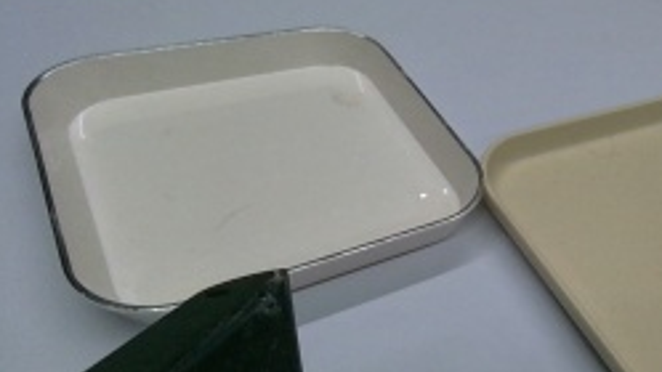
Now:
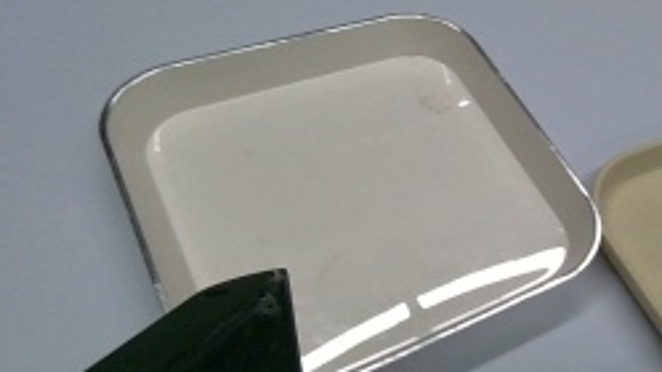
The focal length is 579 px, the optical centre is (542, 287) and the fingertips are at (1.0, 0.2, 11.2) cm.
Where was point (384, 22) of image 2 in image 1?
[305, 33]
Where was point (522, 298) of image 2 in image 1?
[399, 238]
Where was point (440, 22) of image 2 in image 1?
[357, 36]
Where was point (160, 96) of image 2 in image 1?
[88, 83]
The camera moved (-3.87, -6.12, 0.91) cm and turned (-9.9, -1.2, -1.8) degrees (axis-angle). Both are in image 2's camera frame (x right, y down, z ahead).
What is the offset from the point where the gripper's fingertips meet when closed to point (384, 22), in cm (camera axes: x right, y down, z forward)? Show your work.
In image 1: (305, 33)
Lens distortion: small
Without the rotation = (305, 33) rotated by (9.9, 1.2, 1.8) degrees = (307, -103)
Shift in y = -103 - 22 = -125 px
Pixels from centre = -103 - 287 = -390 px
Depth = (focal length · move down - pixels from centre · move ahead) / shift = (579 · (-6.12) - (-390) · 0.91) / (-125) = (-3543.48 - (-354.9)) / (-125) = -3188.58 / (-125) = 25.5 cm
Right of the camera = (x - centre x) · depth / focal length = (384 - 542) · 25.5 / 579 = -7.0 cm
Down from the camera = (y - centre y) · depth / focal length = (22 - 287) · 25.5 / 579 = -11.7 cm
Offset = (right, down, depth) - fingertips = (-7.0, -11.7, 25.5) - (1.0, 0.2, 11.2) = (-8.0, -11.9, 14.3) cm
Would closing now pinch that exact spot? no
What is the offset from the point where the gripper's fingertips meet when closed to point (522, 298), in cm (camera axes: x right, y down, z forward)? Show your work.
In image 1: (399, 238)
Lens distortion: small
Without the rotation = (399, 238) rotated by (9.9, 1.2, 1.8) degrees = (411, 131)
Shift in y = 131 - 298 = -167 px
Pixels from centre = 131 - 287 = -156 px
Depth = (focal length · move down - pixels from centre · move ahead) / shift = (579 · (-6.12) - (-156) · 0.91) / (-167) = (-3543.48 - (-141.96)) / (-167) = -3401.52 / (-167) = 20.4 cm
Right of the camera = (x - centre x) · depth / focal length = (522 - 542) · 20.4 / 579 = -0.7 cm
Down from the camera = (y - centre y) · depth / focal length = (298 - 287) · 20.4 / 579 = 0.4 cm
Offset = (right, down, depth) - fingertips = (-0.7, 0.4, 20.4) - (1.0, 0.2, 11.2) = (-1.7, 0.2, 9.2) cm
Would closing now pinch that exact spot? no
